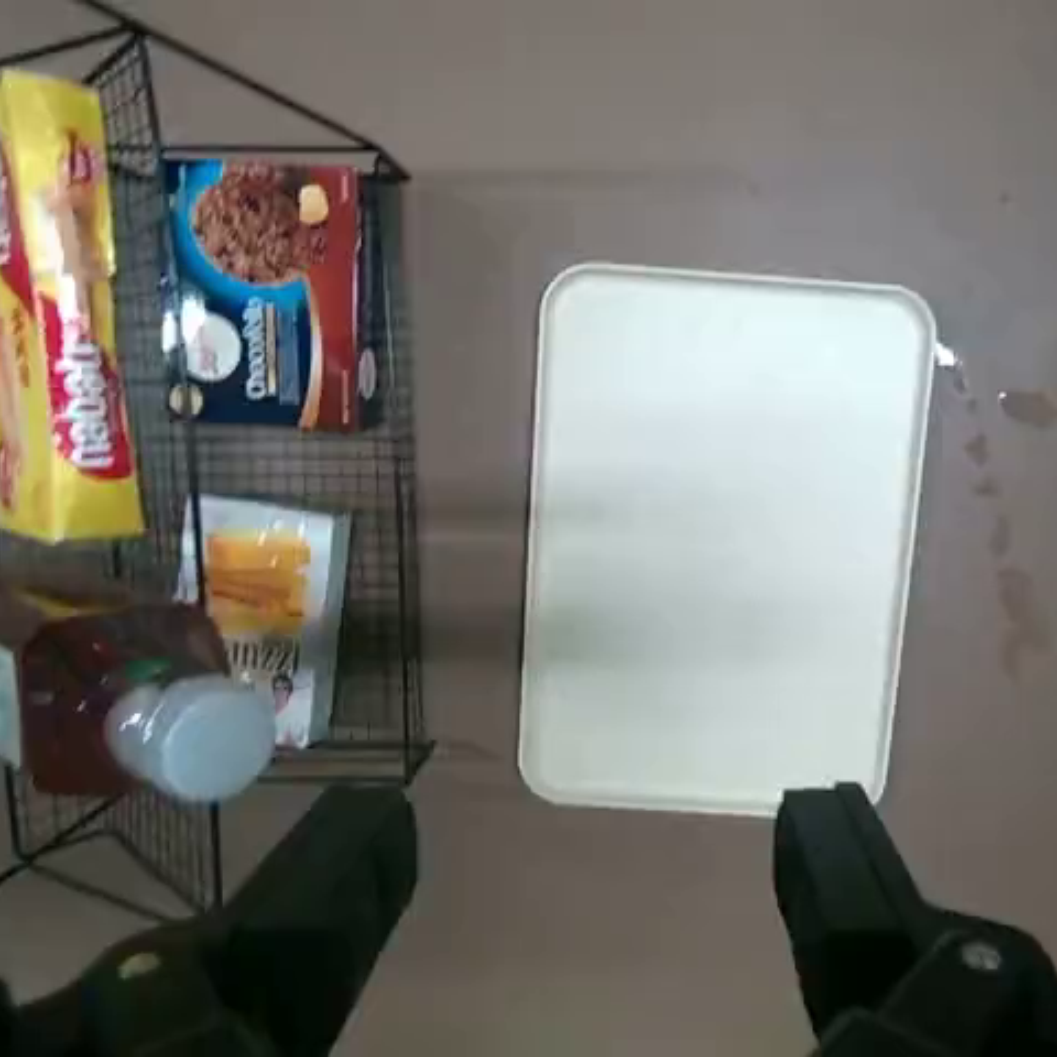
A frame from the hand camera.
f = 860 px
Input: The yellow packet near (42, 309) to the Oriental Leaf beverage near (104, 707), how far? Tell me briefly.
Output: approx 18.4 centimetres
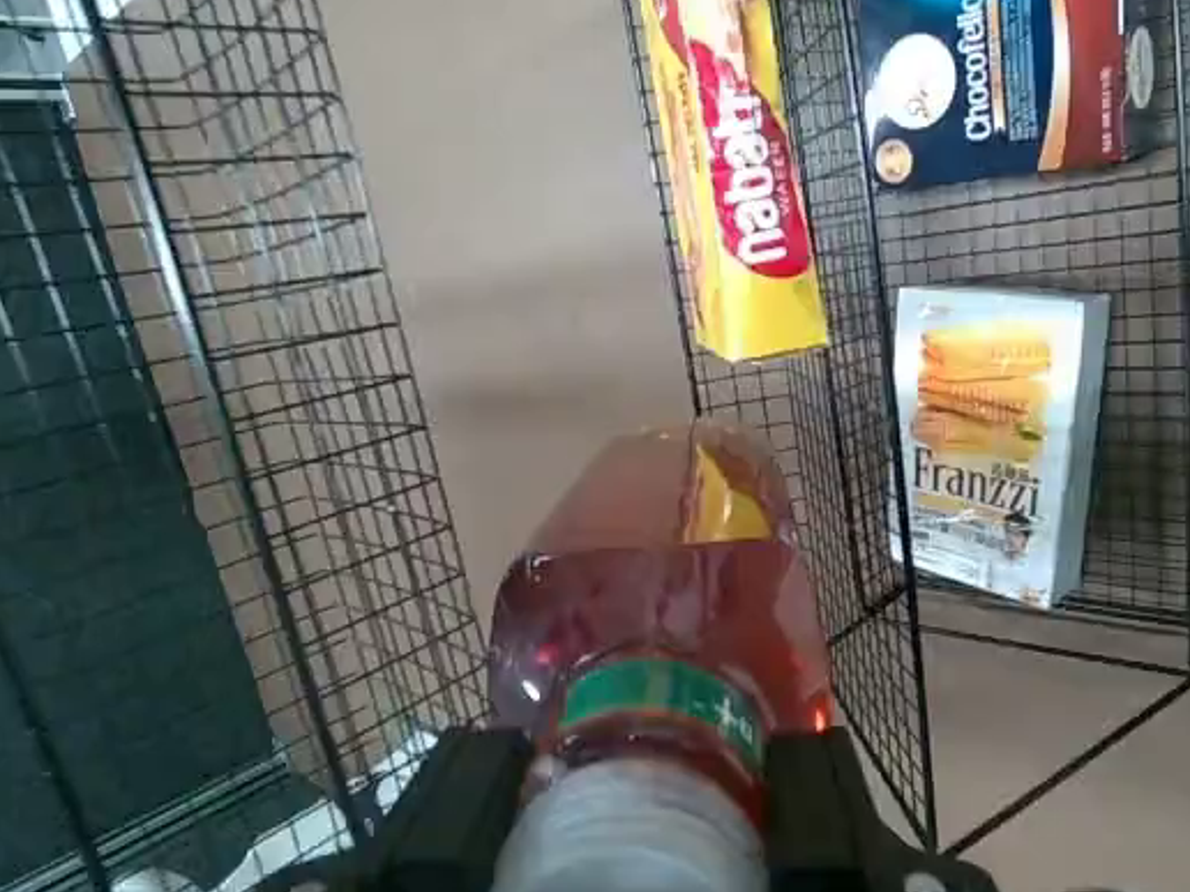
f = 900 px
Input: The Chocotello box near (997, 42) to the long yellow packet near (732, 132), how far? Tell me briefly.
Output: approx 16.1 centimetres
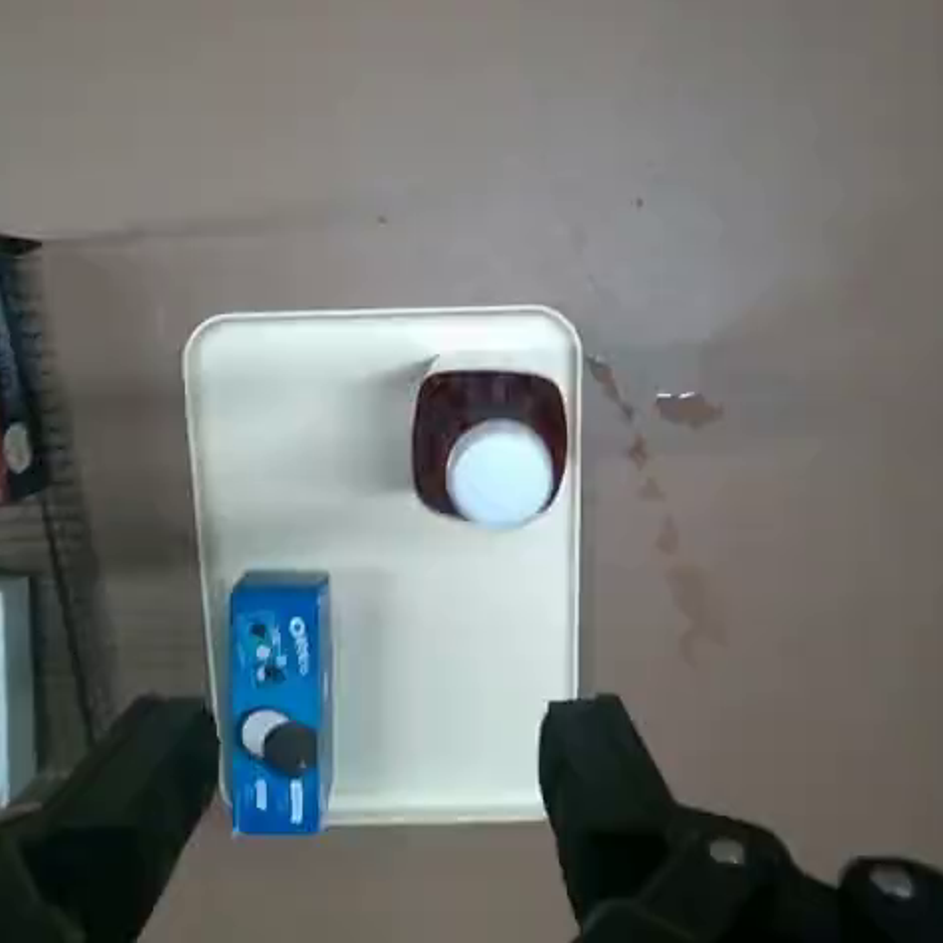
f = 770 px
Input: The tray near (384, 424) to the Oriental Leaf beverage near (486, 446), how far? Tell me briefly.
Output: approx 25.6 centimetres
